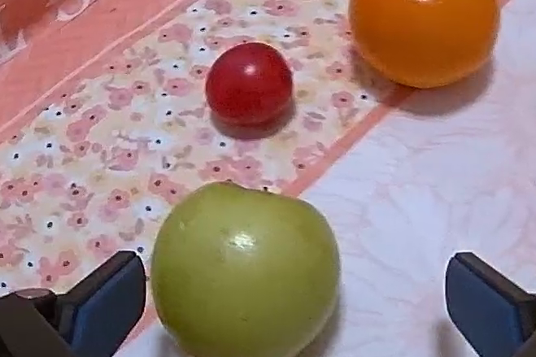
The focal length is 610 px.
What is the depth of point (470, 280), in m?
0.119
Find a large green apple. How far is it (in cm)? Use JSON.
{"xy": [244, 265], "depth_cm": 15.2}
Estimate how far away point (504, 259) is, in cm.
19.3
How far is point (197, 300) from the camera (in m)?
0.154
